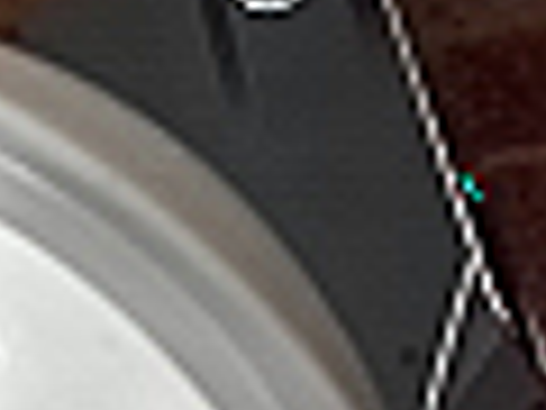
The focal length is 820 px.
The surface at x=286, y=150 has a depth from the camera of 51 centimetres.
The direct distance between the surface at x=77, y=22 and the surface at x=259, y=232 works out to 48 centimetres.
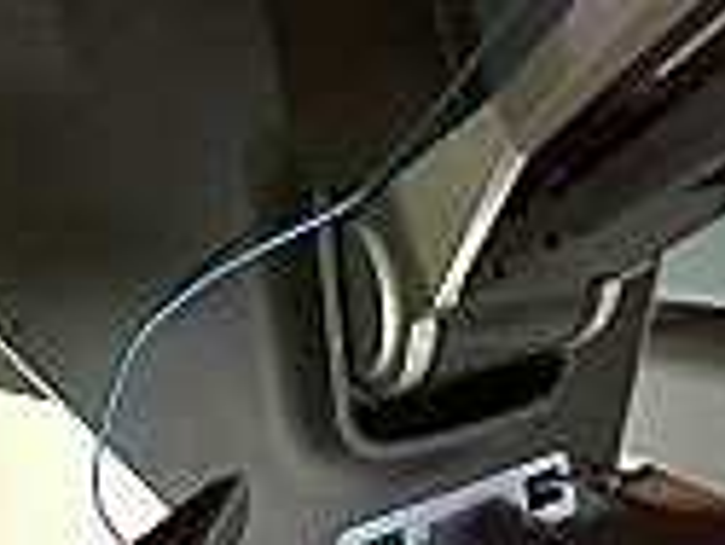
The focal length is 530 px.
The surface at x=55, y=84 has a depth from the camera of 31 centimetres.
The direct distance between the surface at x=519, y=472 and the surface at x=565, y=362 works out to 10 centimetres.
